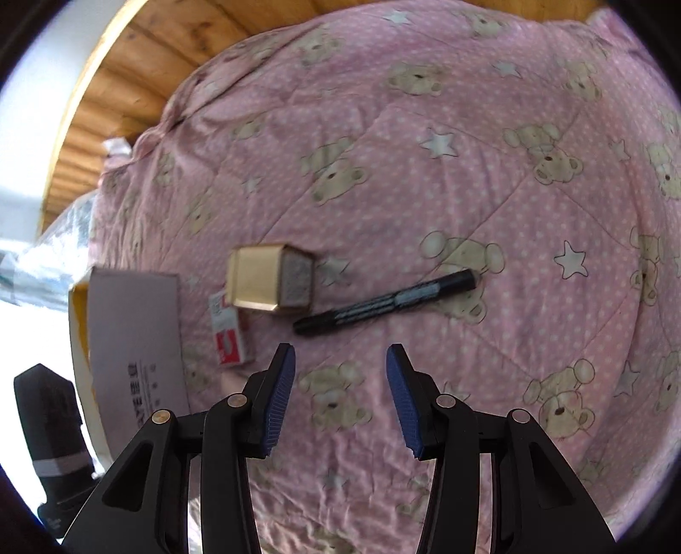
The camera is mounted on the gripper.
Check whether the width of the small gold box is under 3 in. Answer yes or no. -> yes
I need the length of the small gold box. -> 2.6 in
